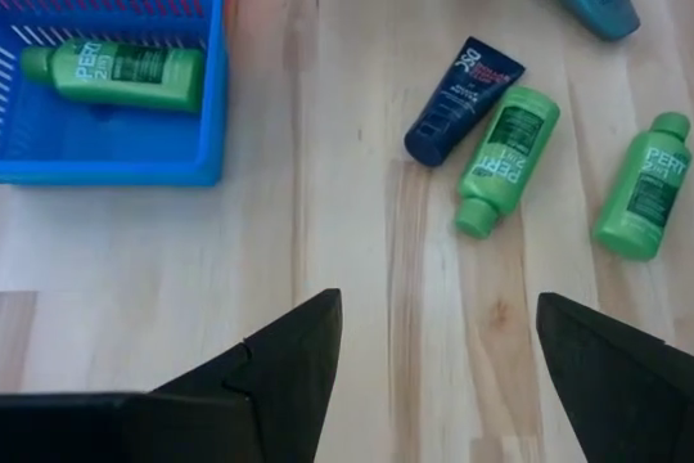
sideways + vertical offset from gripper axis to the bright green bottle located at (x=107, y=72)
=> Correction is 18.3 centimeters left and 6.2 centimeters up.
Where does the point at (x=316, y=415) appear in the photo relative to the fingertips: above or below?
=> In the photo, the point at (x=316, y=415) is below the fingertips.
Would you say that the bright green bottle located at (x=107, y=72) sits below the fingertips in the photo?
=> No.
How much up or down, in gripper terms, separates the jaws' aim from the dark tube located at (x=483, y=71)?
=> 6.3 centimeters up in the tool frame.
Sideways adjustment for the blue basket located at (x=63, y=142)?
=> Looks like 21.9 centimeters left.
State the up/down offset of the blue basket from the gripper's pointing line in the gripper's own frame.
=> About 2.3 centimeters up.
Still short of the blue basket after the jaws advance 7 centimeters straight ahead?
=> yes
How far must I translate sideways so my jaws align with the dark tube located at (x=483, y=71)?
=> Maybe 4.2 centimeters right.
